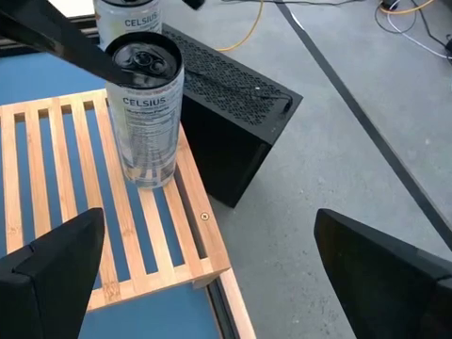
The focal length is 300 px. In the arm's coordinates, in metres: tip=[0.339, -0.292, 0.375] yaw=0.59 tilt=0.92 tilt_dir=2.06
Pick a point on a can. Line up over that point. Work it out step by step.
Can: at (145, 103)
Going straight down, the gripper lands at: (160, 321)
Offset right in the picture ≈ -0.032 m
Offset up in the picture ≈ 0.103 m
Picture right, in the arm's axes = (cos(yaw), sin(yaw)) = (cos(0.59), sin(0.59)) = (0.831, 0.556)
Picture up, in the arm's axes = (-sin(yaw), cos(yaw)) = (-0.556, 0.831)
Move = offset right · picture right + offset up · picture up = -0.032 · (0.831, 0.556) + 0.103 · (-0.556, 0.831) = (-0.084, 0.068) m
Goal = tip + move = (0.339, -0.292) + (-0.084, 0.068) = (0.255, -0.224) m
Distance to move = √((-0.084)² + 0.068²) = 0.108 m
Already lined up (within 0.02 m)? 0.108 ≥ 0.02, so no
